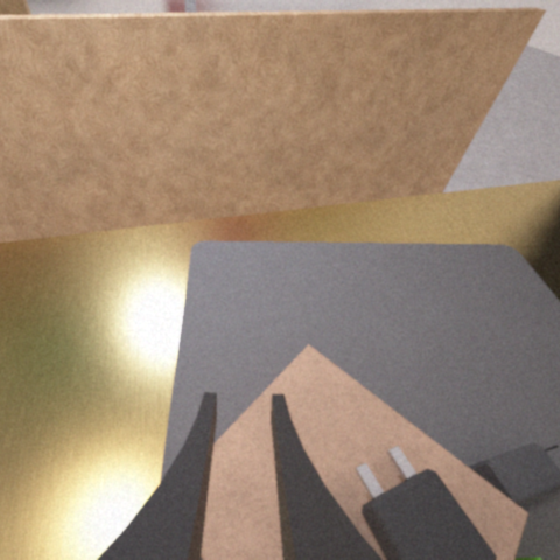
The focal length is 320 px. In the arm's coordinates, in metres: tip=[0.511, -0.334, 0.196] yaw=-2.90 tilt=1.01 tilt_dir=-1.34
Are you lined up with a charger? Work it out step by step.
Charger: at (419, 517)
Where the gripper would land if lowered vertically: (239, 469)
Gap right in the picture ≈ 0.085 m
Gap up in the picture ≈ -0.022 m
Picture right, in the arm's axes = (cos(yaw), sin(yaw)) = (cos(-2.90), sin(-2.90)) = (-0.971, -0.239)
Picture up, in the arm's axes = (-sin(yaw), cos(yaw)) = (0.239, -0.971)
Move = gap right * picture right + gap up * picture up = 0.085 * (-0.971, -0.239) + (-0.022) * (0.239, -0.971) = (-0.088, 0.001) m
Goal = tip + move = (0.511, -0.334) + (-0.088, 0.001) = (0.423, -0.333) m
Length of the move = sqrt((-0.088)^2 + 0.001^2) = 0.088 m
Lined up (within 0.02 m)? 0.088 >= 0.02, so no
